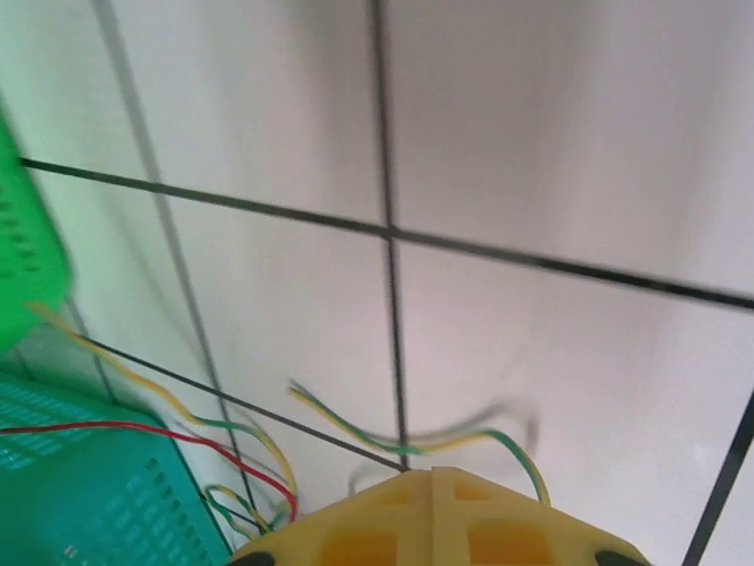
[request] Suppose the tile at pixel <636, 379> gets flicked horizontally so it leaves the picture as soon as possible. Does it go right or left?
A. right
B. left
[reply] A. right
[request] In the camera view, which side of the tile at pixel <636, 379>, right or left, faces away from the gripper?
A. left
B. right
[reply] B. right
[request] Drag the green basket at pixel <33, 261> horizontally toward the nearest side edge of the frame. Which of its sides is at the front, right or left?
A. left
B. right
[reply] A. left
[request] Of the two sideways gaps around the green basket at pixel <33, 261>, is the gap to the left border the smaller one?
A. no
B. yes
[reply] B. yes
